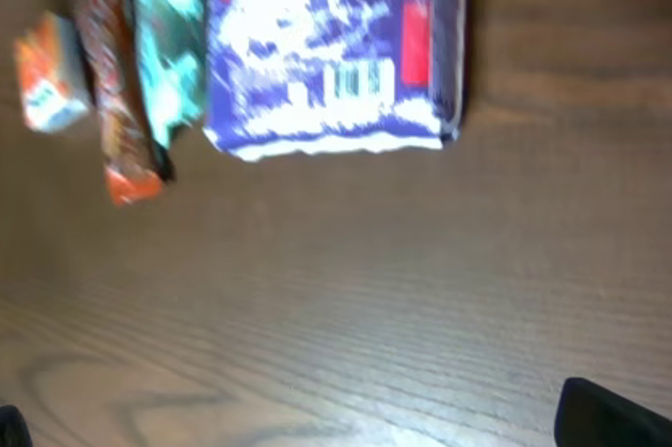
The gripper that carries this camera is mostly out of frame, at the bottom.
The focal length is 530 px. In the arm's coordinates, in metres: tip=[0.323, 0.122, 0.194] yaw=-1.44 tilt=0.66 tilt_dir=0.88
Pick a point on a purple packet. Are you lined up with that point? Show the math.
Purple packet: at (336, 29)
Where the gripper would land if lowered vertically: (460, 326)
Gap right in the image ≈ -0.043 m
Gap up in the image ≈ 0.140 m
Image right, in the arm's axes = (cos(yaw), sin(yaw)) = (cos(-1.44), sin(-1.44)) = (0.130, -0.991)
Image up, in the arm's axes = (-sin(yaw), cos(yaw)) = (0.991, 0.130)
Move = gap right × image right + gap up × image up = -0.043 × (0.130, -0.991) + 0.140 × (0.991, 0.130) = (0.133, 0.061) m
Target = tip + move = (0.323, 0.122) + (0.133, 0.061) = (0.456, 0.183) m
Length of the move = √(0.133² + 0.061²) = 0.146 m
Lined up (within 0.02 m)? 0.146 ≥ 0.02, so no
